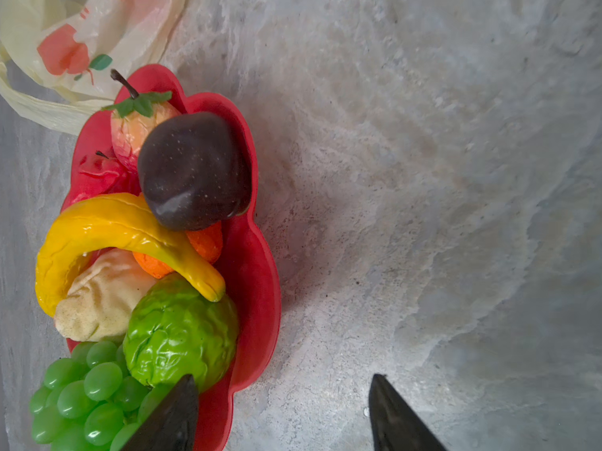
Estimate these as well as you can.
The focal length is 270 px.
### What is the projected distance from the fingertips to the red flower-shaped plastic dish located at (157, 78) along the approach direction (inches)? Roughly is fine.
Approx. 6 inches.

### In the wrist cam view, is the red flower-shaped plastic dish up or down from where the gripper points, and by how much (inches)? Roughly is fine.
4 inches up.

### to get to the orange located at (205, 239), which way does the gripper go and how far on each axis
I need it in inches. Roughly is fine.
2 inches to the left / 0 inches up / 4 inches forward.

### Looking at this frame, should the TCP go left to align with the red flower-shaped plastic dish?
Yes.

